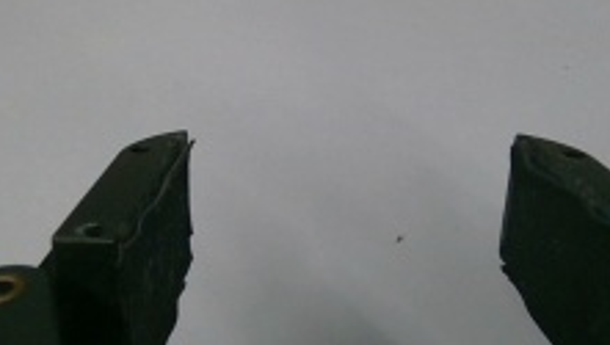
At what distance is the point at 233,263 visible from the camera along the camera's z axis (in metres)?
0.153

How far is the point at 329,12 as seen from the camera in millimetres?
210

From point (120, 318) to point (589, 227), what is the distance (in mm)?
58

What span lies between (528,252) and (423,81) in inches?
4.11

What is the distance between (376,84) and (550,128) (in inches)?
2.07

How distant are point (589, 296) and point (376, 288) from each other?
0.239 feet

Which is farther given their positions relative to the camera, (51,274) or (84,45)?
(84,45)

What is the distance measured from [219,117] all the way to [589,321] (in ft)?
0.413

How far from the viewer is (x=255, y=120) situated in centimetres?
18.1

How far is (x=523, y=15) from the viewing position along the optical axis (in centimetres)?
20.7

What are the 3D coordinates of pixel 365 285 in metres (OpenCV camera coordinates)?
(0.015, 0.027, 0.148)

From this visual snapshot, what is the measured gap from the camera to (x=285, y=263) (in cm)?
15.2

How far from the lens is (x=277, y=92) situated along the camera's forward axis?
18.8cm

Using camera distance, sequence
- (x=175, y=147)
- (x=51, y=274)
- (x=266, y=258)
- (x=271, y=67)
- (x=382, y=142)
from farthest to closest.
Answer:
(x=271, y=67), (x=382, y=142), (x=266, y=258), (x=175, y=147), (x=51, y=274)

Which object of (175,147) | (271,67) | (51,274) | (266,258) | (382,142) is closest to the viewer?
(51,274)

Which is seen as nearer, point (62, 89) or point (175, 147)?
point (175, 147)

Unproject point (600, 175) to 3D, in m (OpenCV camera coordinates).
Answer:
(0.041, 0.000, 0.083)

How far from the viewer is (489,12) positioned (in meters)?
0.208

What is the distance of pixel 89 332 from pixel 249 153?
0.346 feet

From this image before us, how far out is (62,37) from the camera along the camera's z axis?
0.681 ft

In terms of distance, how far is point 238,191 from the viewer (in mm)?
166

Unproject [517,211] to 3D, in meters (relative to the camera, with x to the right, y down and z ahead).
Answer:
(0.033, 0.006, 0.095)

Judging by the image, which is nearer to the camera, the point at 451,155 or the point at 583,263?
the point at 583,263
